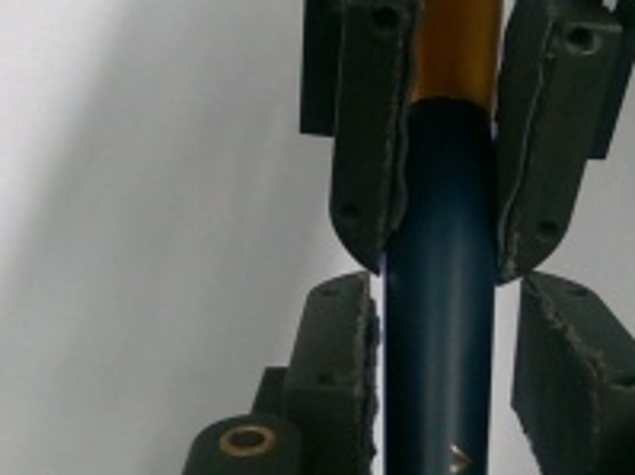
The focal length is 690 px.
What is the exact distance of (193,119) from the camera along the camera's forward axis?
240 mm

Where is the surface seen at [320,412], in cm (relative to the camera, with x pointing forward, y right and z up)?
(7.4, 0.0, -1.9)

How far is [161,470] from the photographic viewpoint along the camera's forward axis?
195mm

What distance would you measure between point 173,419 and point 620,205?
15.5cm

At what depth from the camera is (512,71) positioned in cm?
10.0

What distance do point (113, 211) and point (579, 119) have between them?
17.2 centimetres

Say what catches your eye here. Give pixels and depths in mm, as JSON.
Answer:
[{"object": "dark blue handle", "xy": [438, 192], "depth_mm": 87}]

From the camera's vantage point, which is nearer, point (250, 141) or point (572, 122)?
point (572, 122)

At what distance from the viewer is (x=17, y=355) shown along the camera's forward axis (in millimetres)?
211

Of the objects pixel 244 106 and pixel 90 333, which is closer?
pixel 90 333

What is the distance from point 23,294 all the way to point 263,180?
8.1cm

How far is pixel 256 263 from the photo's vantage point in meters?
0.218

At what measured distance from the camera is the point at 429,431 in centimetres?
8.3

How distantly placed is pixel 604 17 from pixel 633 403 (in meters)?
0.046

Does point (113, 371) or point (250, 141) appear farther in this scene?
point (250, 141)

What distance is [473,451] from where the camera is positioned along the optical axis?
0.083 meters

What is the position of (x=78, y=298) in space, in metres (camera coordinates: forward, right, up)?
(0.217, -0.072, -0.019)

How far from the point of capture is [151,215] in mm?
227
